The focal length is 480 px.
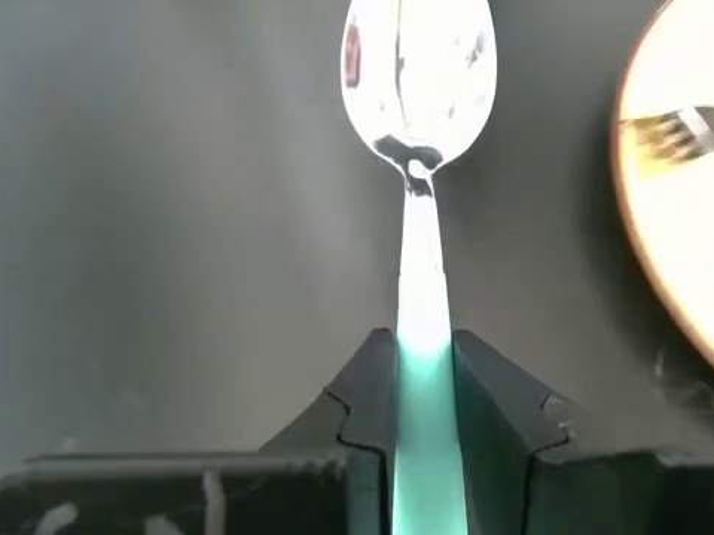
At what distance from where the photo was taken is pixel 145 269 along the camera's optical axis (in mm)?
228

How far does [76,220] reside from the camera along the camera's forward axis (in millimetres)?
240

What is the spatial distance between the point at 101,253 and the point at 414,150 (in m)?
0.181

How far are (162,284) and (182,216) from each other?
1.34 inches

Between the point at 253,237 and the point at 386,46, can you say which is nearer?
the point at 386,46

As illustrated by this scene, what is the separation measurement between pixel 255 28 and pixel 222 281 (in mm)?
142

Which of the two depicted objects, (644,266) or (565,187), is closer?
(644,266)

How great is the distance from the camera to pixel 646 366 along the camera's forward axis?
0.187m

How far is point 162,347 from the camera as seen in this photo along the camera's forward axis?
8.46 inches

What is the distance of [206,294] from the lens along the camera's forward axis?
0.220m

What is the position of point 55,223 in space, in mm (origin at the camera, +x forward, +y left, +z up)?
(241, 147, 21)

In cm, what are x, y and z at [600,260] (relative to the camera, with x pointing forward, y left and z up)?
(20.2, -10.5, 0.3)

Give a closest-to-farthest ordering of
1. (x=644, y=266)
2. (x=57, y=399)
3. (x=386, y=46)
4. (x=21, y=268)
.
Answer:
(x=386, y=46) < (x=644, y=266) < (x=57, y=399) < (x=21, y=268)

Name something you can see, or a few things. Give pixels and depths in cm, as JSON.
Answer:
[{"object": "shiny metal spoon", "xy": [418, 179], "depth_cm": 11.2}]

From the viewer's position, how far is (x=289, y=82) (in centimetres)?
25.0

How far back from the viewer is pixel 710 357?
16.8cm

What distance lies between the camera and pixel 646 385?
18.4 centimetres
